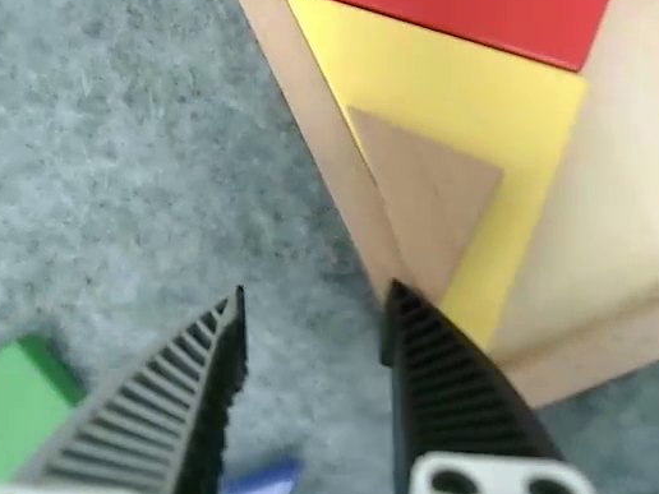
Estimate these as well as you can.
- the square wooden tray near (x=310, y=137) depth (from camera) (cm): 13.9
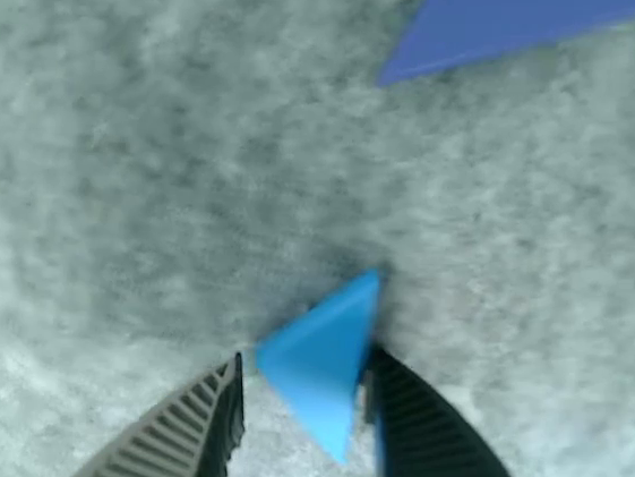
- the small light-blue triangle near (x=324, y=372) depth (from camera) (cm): 11.3
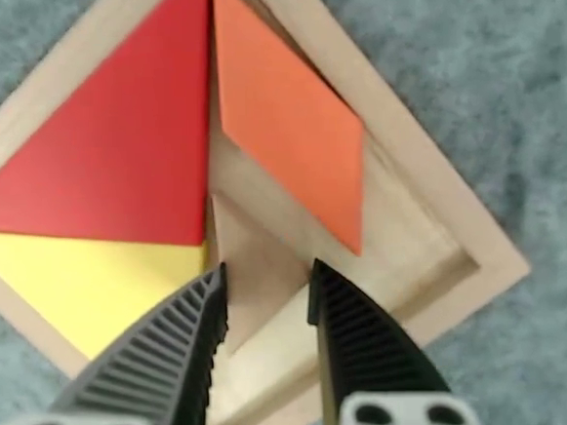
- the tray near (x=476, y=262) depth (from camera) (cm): 12.0
